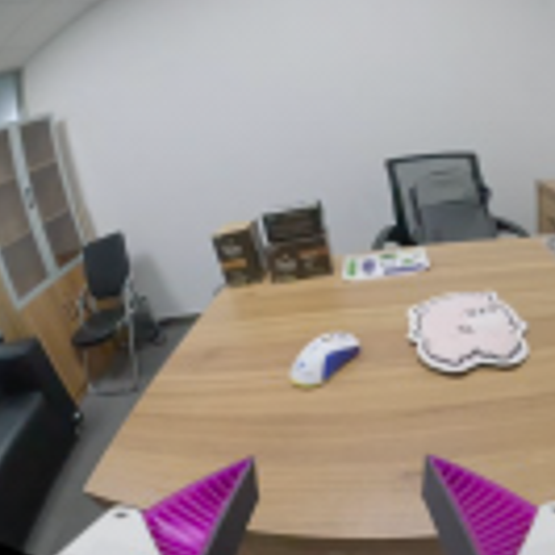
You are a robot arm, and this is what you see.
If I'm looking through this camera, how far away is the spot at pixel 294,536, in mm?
308 mm
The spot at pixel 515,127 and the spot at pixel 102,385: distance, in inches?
119.8 in
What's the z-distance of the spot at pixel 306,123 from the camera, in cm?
193.8 cm
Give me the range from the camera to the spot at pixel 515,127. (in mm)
1575 mm
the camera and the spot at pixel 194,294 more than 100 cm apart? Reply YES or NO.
YES
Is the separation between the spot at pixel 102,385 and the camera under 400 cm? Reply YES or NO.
YES
